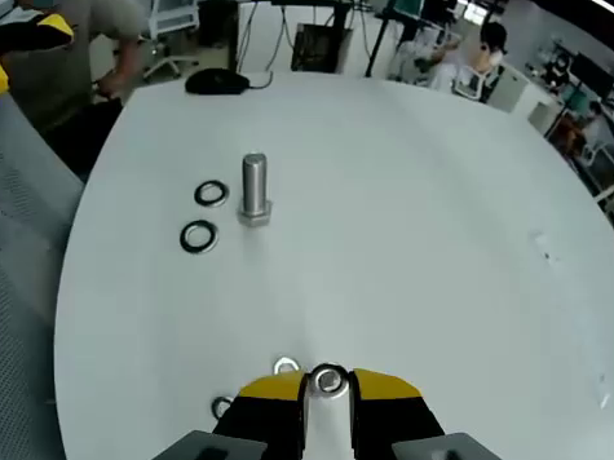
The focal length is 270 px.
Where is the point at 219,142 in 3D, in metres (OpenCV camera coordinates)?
(-0.107, -0.107, 0.310)

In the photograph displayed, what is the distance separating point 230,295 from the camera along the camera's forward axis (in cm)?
19.9

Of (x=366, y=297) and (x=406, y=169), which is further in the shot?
(x=406, y=169)

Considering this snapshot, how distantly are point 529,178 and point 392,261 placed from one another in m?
0.422

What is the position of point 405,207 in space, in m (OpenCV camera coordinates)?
(0.106, -0.026, 0.283)

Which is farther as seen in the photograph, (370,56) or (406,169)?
(370,56)

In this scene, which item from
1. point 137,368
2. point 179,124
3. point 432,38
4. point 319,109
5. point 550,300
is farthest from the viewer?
point 432,38

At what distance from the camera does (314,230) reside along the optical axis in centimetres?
24.7

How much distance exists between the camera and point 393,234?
25.8 cm

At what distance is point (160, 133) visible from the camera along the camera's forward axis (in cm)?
31.4

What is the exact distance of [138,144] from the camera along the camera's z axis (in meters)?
0.298

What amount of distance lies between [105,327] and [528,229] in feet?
1.680

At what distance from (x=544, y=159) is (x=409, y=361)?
71.2cm

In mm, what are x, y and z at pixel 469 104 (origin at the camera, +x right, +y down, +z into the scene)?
(428, -349, 583)

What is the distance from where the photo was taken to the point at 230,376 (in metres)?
0.162

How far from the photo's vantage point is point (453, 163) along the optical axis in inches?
14.22

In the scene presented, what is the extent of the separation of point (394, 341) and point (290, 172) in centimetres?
19.8

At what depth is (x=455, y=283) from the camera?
232 millimetres

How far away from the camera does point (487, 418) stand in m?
0.152

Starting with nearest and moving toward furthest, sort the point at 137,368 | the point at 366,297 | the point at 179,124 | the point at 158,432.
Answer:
1. the point at 158,432
2. the point at 137,368
3. the point at 366,297
4. the point at 179,124

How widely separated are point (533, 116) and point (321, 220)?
3.805 metres

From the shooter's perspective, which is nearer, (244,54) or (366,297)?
(366,297)

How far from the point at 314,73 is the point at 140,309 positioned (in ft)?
1.687
